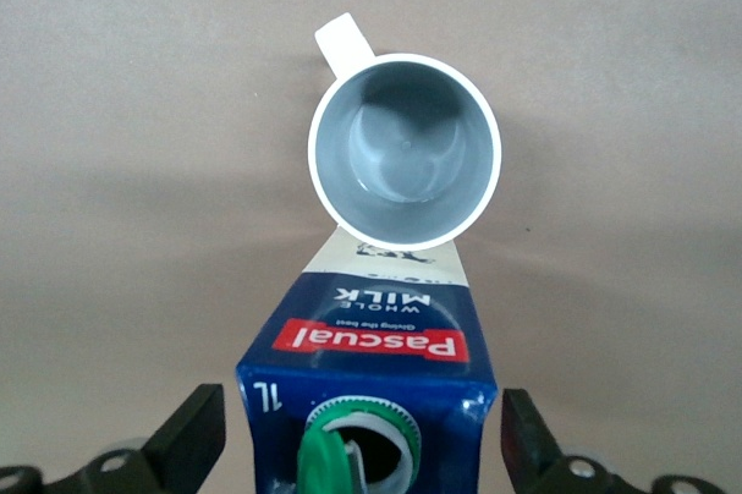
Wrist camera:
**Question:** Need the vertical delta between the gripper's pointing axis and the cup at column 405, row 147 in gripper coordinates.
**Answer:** 10 cm up

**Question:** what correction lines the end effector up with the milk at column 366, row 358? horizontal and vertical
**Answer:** 0 cm to the right; 3 cm up

